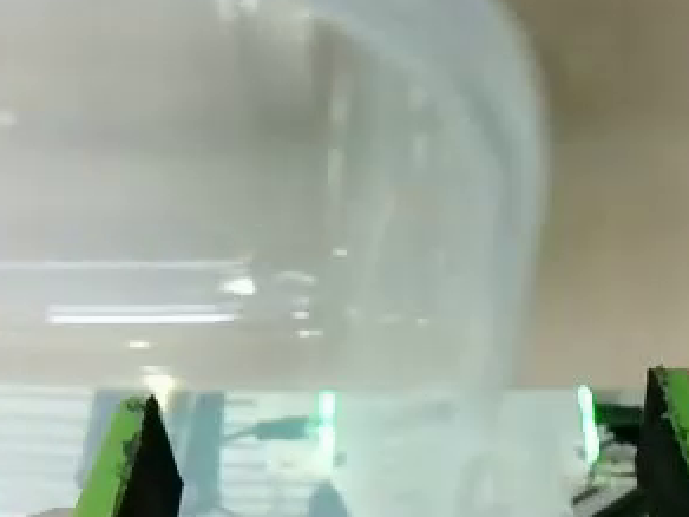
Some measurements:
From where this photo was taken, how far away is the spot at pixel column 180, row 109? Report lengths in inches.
The depth is 8.0 inches.
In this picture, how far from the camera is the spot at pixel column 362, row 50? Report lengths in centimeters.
Close to 18.9 centimeters.
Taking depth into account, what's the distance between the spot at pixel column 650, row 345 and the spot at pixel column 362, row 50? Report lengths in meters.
Approximately 0.153 meters.
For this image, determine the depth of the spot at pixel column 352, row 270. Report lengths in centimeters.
About 24.6 centimeters.
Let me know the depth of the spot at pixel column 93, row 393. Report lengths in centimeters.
Approximately 29.5 centimeters.
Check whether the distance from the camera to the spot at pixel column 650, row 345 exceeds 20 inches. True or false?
false
